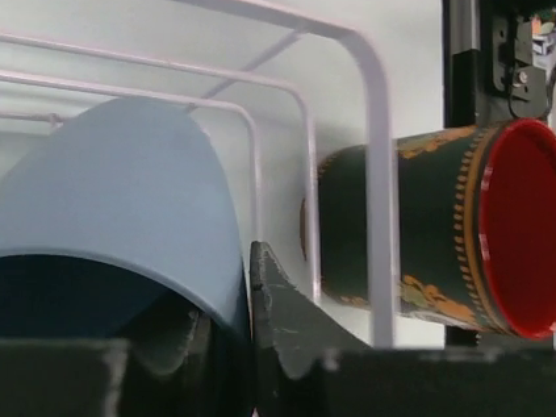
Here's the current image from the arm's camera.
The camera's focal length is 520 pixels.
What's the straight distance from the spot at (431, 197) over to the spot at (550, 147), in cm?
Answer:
8.2 cm
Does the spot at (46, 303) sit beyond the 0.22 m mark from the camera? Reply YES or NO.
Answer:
NO
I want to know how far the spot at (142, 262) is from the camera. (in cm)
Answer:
9.4 cm
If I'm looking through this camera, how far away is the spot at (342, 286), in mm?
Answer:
295 mm
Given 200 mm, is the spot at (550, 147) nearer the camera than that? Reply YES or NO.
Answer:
NO
